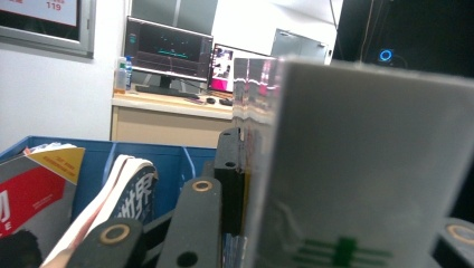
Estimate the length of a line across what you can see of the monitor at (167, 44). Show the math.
Actual size ≈ 36.0 cm
Endpoints: (161, 75), (172, 26)
Size in pixels = √((172 - 161)² + (75 - 26)²) = 50 px
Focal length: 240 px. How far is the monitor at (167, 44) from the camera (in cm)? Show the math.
Depth = focal length × actual size / size in pixels = 240 × 36.0 / 50 = 172.8 cm
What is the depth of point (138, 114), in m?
1.436
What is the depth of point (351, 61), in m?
1.458
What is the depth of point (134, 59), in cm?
170.8
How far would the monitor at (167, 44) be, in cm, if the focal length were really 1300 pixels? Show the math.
Depth = focal length × actual size / size in pixels = 1300 × 36.0 / 50 = 936.0 cm
